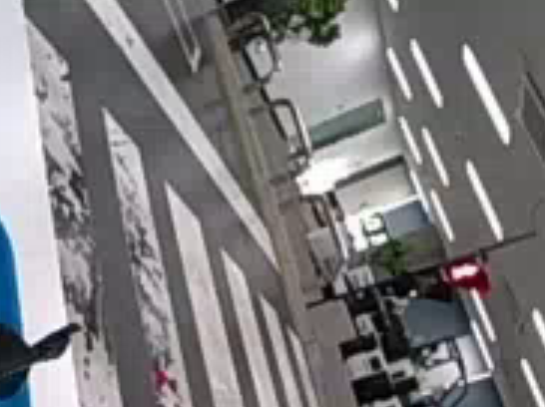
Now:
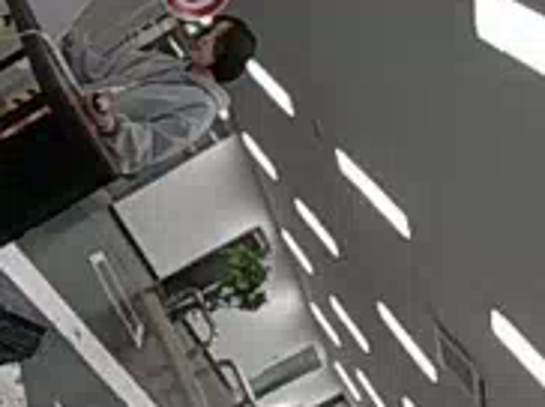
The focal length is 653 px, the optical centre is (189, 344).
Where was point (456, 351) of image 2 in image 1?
[539, 109]
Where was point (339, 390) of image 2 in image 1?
[400, 151]
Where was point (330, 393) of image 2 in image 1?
[390, 153]
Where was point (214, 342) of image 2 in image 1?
[273, 79]
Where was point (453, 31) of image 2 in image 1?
out of view
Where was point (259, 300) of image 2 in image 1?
[331, 34]
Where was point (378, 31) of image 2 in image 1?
out of view
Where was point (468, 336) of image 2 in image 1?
out of view
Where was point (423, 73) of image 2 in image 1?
out of view
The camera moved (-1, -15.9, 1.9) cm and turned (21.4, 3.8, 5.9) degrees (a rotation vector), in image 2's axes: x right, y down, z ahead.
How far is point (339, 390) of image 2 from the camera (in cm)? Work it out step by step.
Same point in image 1: (400, 151)
Lens distortion: small
Corrected for the turn = (400, 151) rotated by (-21.4, -3.8, -5.9) degrees = (338, 384)
Shift in y = 384 − 390 = -6 px, too small to triangulate
Depth ≈ 856.0 cm
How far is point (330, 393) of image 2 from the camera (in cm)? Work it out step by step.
Same point in image 1: (390, 153)
Lens distortion: small
Corrected for the turn = (390, 153) rotated by (-21.4, -3.8, -5.9) degrees = (329, 387)
Shift in y = 387 − 393 = -6 px, too small to triangulate
Depth ≈ 857.4 cm
